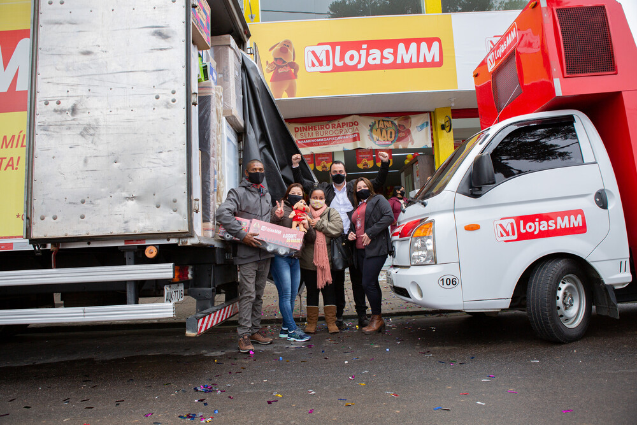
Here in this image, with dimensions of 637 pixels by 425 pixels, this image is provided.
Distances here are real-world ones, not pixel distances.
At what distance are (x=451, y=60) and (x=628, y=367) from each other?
8154 mm

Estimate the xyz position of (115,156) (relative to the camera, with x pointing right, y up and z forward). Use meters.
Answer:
(-1.64, 0.45, 3.45)

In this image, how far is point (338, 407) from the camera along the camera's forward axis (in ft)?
9.77

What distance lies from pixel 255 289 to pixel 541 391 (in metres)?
2.86

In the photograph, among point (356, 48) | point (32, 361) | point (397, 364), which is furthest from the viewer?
point (356, 48)

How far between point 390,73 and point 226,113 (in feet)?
20.8

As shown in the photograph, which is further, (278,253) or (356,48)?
(356,48)

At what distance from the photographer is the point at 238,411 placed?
9.71 ft

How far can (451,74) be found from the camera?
10.1 meters

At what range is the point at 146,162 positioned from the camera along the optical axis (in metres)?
3.44

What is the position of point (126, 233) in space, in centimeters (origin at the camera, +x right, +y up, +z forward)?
(-152, -17, 338)

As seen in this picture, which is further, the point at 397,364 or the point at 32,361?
the point at 32,361

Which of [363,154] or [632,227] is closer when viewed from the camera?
[632,227]

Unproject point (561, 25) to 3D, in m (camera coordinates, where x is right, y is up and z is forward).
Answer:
(2.47, 1.90, 4.35)

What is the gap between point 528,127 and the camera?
4.48 meters

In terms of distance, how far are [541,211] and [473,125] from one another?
797 cm

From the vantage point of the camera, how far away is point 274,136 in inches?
226

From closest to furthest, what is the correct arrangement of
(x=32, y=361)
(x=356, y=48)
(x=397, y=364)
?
(x=397, y=364), (x=32, y=361), (x=356, y=48)

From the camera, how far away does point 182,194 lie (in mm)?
3406

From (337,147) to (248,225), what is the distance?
23.1ft

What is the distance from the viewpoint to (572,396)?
2959 millimetres

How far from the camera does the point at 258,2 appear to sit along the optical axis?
10.6m

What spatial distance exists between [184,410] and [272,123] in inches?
148
